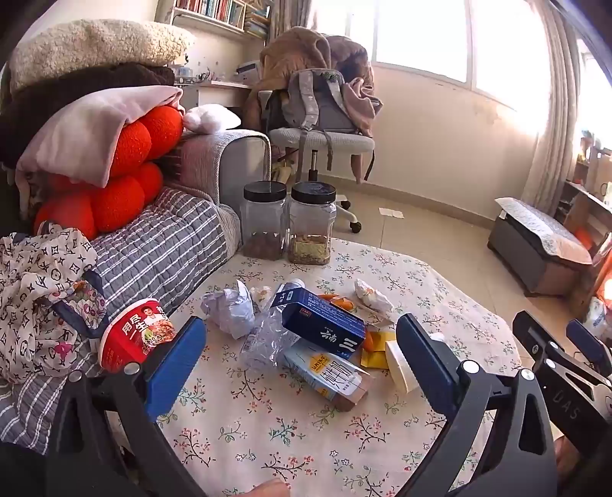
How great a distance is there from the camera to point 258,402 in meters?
0.26

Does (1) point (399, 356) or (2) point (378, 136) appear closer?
(1) point (399, 356)

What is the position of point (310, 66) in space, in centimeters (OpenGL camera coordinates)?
(4.5, 95.3, -92.7)

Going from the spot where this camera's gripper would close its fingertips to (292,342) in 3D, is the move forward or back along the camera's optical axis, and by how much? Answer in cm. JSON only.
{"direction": "forward", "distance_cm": 17.5}

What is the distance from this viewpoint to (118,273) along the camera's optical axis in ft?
0.89

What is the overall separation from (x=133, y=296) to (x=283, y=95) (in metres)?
1.16

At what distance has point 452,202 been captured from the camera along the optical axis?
5.158ft

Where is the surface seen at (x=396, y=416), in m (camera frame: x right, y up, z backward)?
(0.124, -0.214, -0.237)

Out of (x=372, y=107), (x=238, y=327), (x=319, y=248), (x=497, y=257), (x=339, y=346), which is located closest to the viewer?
(x=339, y=346)

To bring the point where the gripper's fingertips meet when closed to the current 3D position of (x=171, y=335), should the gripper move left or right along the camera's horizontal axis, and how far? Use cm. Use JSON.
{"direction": "left", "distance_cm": 16.3}

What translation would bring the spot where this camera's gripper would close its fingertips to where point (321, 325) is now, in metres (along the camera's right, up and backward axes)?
(0.026, -0.056, -0.156)

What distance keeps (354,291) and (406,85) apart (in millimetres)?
1675

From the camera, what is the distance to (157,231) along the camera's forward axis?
0.36m

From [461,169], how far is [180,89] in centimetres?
184.0

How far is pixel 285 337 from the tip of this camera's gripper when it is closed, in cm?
19.1

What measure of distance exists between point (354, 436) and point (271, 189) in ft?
1.48

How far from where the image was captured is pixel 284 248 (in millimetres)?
533

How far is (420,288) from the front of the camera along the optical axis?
0.46 metres

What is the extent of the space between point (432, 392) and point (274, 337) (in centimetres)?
25.5

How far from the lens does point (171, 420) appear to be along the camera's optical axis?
0.677 feet

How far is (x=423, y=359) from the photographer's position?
82 millimetres

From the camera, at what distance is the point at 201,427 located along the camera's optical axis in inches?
8.26

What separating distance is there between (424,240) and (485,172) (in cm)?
90.7

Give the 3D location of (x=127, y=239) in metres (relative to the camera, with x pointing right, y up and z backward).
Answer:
(-0.299, 0.024, -0.326)

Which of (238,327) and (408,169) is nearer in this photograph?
(238,327)

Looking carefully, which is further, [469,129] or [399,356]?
[469,129]

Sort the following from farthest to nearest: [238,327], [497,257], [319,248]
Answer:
[497,257]
[319,248]
[238,327]
